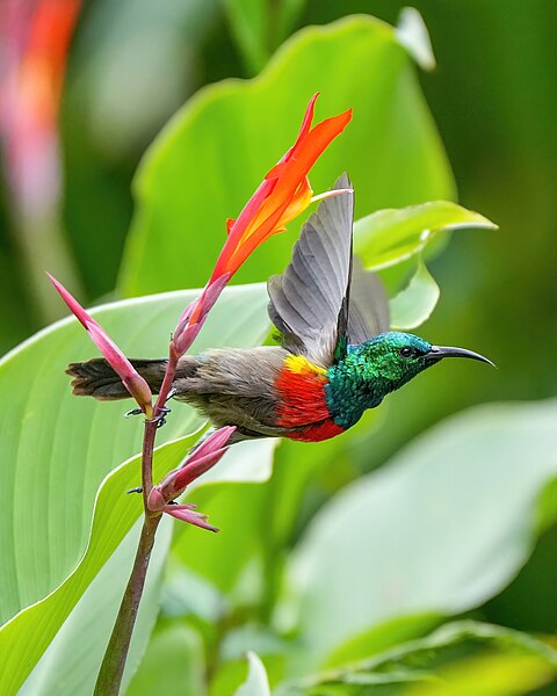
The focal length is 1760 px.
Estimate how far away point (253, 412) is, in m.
0.501
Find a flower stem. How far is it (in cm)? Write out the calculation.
Location: (143, 558)
Endpoints: (111, 694), (171, 342)
Size in the image = √((171 − 111)² + (694 − 342)²) = 357 px
Physical size ≈ 9.4 cm
Distance = focal length × physical size ÷ size in the image = 1760 × 9.4 ÷ 357 = 46.3 cm
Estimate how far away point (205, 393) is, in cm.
50.7
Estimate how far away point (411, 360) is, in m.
0.498
